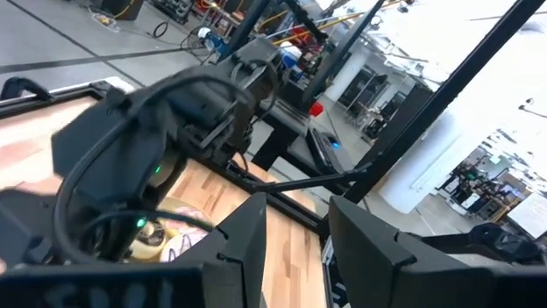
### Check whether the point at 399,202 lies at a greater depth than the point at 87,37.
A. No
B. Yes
B. Yes

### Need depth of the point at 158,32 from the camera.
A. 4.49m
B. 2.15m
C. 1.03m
A. 4.49m

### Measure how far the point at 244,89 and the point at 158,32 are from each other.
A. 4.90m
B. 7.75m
A. 4.90m

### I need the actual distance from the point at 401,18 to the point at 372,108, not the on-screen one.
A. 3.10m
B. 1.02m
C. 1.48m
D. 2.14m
C. 1.48m

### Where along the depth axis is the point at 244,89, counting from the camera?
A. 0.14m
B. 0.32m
B. 0.32m

